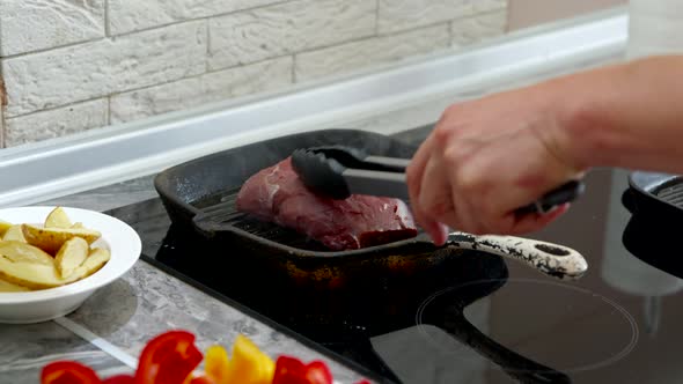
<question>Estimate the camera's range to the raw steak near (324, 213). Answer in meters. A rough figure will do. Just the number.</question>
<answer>1.48</answer>
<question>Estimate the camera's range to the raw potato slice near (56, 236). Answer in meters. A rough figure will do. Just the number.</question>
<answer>1.39</answer>
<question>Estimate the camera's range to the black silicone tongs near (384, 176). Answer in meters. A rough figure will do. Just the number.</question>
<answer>1.40</answer>
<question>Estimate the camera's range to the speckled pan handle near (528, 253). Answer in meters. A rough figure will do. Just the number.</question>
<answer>1.43</answer>
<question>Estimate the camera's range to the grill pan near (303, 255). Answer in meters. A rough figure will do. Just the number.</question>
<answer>1.39</answer>
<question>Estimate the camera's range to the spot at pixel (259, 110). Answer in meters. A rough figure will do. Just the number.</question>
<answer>1.84</answer>
